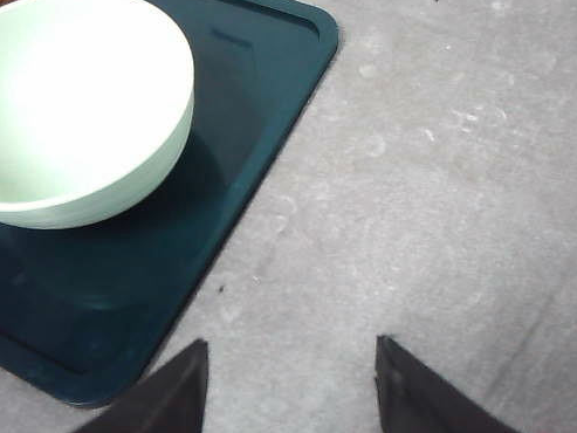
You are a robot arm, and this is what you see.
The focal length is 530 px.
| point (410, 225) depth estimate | 27.2 cm |
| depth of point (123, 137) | 29.7 cm |
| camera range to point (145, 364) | 23.8 cm |
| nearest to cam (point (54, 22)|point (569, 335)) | Point (569, 335) |
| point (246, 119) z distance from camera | 30.5 cm |
